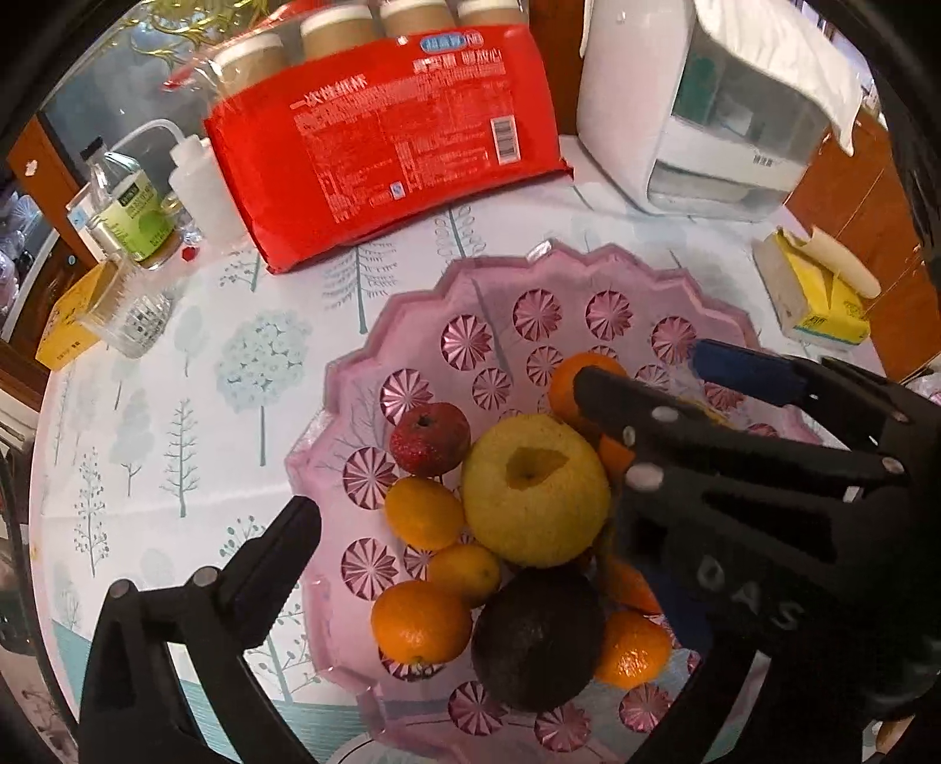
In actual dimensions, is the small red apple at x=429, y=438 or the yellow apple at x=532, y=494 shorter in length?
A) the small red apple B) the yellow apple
A
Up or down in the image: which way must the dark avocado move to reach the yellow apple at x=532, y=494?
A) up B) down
A
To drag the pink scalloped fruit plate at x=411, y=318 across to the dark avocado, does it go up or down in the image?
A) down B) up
A
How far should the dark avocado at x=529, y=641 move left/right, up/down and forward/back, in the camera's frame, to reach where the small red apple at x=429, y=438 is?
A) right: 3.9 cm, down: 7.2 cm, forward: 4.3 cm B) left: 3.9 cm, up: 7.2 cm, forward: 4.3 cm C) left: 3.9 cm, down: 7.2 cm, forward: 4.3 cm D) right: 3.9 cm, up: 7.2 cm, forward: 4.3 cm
B
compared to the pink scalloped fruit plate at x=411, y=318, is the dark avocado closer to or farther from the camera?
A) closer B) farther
A
